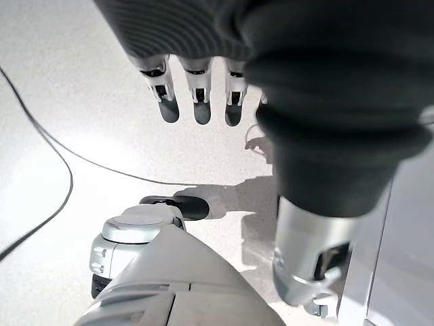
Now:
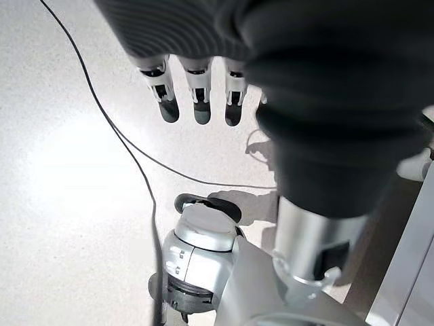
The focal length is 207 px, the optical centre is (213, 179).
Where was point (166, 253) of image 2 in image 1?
[91, 255]
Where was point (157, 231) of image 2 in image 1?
hidden
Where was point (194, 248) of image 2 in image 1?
[116, 245]
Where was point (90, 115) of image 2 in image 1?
[33, 136]
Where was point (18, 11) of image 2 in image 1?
out of view
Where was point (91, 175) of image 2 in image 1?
[45, 197]
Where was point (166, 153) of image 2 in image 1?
[120, 161]
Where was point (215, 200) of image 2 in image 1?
[179, 197]
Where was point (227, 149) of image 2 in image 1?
[182, 146]
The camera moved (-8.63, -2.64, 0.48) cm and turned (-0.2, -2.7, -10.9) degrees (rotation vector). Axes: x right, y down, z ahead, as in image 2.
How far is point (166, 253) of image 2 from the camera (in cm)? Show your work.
In image 1: (91, 255)
Lens distortion: small
Without the rotation = (91, 255) rotated by (0.2, 2.7, 10.9) degrees = (92, 229)
Shift in x = 92 - 166 = -74 px
Pixels from centre = 92 - 213 = -121 px
Depth = (focal length · move right - pixels from centre · move ahead) / shift = (207 · (-8.63) - (-121) · 0.48) / (-74) = (-1786.41 - (-58.08)) / (-74) = -1728.33 / (-74) = 23.4 cm
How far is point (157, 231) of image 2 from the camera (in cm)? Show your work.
In image 1: hidden, so can't triangulate
Depth by eye ≈ 59.6 cm
